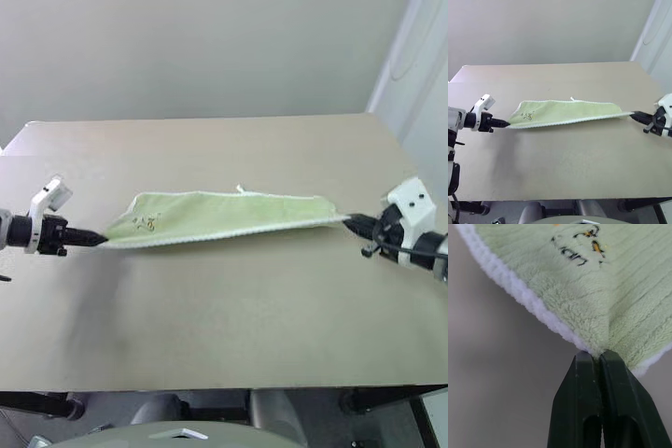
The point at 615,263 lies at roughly 129 mm from the camera.
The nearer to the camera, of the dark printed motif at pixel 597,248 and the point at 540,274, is the point at 540,274.
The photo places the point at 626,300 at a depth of 116 mm.
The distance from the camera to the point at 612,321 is 104 mm.
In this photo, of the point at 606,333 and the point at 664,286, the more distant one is the point at 664,286.
